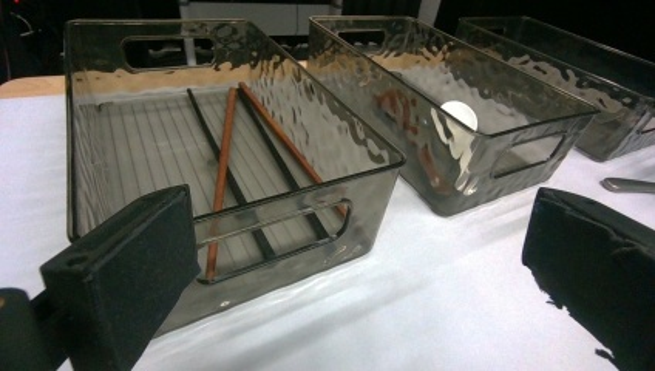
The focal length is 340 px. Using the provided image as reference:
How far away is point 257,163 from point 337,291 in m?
0.133

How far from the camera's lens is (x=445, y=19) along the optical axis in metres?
1.461

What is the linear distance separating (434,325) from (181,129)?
0.863 feet

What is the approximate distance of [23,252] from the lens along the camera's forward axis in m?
0.195

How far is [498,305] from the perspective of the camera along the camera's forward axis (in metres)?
0.210

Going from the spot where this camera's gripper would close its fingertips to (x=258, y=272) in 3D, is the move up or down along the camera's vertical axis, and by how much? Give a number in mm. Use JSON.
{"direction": "down", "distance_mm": 38}

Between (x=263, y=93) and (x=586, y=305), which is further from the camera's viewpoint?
(x=263, y=93)

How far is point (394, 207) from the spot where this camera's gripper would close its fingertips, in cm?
16.0

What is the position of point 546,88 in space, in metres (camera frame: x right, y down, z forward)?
(0.206, -0.092, 0.314)

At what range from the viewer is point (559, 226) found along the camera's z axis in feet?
0.238

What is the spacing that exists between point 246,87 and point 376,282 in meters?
0.262

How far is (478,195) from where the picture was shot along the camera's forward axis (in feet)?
0.876

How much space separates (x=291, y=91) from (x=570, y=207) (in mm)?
246

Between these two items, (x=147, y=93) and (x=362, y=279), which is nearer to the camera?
(x=362, y=279)

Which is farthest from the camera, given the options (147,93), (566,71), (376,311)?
(566,71)

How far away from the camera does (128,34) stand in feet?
0.980

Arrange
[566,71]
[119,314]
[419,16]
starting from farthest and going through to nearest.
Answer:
1. [419,16]
2. [566,71]
3. [119,314]

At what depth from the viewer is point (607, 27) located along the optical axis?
3.326ft

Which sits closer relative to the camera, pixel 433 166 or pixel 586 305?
pixel 586 305

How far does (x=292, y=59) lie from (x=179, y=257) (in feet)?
0.751

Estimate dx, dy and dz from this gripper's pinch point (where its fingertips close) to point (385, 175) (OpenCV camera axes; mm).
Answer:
(21, -13, 64)

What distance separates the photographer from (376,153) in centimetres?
20.6

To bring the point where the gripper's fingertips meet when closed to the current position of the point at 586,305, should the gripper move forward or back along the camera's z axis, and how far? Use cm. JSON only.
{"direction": "back", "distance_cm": 4.6}

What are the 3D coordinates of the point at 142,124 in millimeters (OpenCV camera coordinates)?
(-169, -56, 305)

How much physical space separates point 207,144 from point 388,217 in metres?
0.168

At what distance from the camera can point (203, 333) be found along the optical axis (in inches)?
6.83

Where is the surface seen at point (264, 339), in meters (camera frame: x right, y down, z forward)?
(-0.033, 0.080, 0.176)
